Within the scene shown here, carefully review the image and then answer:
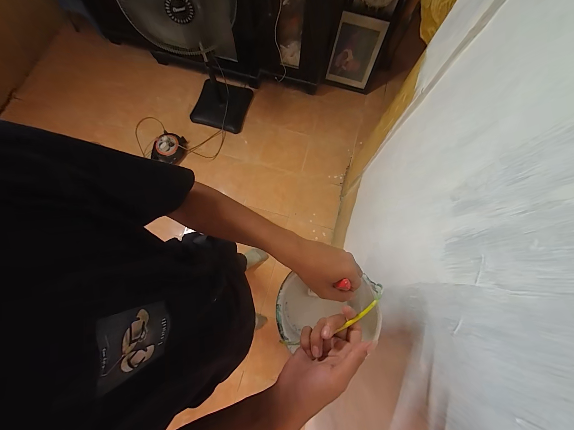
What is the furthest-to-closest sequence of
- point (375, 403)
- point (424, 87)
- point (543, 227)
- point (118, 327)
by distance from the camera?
point (424, 87), point (375, 403), point (543, 227), point (118, 327)

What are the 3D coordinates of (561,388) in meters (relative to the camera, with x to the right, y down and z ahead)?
(0.241, 0.152, 0.215)

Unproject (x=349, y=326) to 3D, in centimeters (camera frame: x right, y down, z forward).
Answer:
(8.2, 14.7, 32.1)

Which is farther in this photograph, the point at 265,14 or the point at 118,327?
the point at 265,14

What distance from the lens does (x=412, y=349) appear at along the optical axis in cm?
44.6

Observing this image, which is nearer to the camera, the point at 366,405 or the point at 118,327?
the point at 118,327

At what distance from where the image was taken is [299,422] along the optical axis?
0.911 ft

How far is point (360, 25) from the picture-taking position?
1.504 m

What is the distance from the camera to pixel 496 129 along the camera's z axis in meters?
0.389

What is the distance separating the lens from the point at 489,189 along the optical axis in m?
0.364

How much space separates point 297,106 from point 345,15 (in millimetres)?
569

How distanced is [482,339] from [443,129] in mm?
460

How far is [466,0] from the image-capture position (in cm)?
57.7

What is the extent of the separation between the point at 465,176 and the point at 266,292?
123.0 cm

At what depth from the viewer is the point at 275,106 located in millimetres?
1725

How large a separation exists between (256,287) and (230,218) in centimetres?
115.1

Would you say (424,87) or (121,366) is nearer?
(121,366)

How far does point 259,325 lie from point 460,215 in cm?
124.3

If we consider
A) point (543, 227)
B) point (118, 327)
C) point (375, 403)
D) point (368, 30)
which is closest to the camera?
point (118, 327)

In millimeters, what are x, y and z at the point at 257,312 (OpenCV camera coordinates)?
(-173, 568, 1420)

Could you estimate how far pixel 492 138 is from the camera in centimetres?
39.2

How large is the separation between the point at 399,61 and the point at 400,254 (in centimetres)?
188.8

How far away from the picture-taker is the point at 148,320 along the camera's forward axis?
0.812 feet
